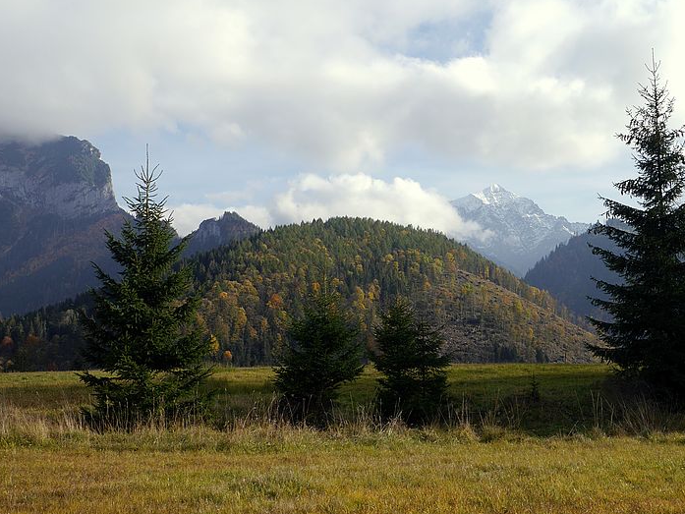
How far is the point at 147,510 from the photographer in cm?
686

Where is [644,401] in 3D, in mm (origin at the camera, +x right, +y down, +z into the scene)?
(11082, 5341, 18301)

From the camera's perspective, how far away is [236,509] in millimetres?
6942

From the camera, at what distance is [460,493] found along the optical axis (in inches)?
304

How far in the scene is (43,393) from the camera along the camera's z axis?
28.2 meters

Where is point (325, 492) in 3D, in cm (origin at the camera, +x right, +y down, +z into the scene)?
(-27, 379, 783)

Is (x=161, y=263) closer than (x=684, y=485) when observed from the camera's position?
No

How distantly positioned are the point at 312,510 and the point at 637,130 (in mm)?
21315

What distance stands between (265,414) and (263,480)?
9.14 meters

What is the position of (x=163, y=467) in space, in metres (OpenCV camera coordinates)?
(-3.76, 4.42, 10.20)

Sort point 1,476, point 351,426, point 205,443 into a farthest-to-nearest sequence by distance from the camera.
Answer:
point 351,426, point 205,443, point 1,476

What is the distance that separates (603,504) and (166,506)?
6.37m

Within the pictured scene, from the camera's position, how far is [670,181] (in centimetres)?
2045

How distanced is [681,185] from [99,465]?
73.9 feet

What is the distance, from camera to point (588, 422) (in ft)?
60.3

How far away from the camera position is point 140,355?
54.2 ft

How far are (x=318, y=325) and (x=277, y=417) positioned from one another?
4086mm

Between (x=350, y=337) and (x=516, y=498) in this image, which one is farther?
(x=350, y=337)

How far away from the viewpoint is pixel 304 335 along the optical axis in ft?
68.6

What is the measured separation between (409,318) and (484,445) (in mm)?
8206

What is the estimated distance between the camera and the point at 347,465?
10.3m

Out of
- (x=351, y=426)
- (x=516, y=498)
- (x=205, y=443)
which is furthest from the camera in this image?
(x=351, y=426)

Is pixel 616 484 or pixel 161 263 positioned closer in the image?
pixel 616 484
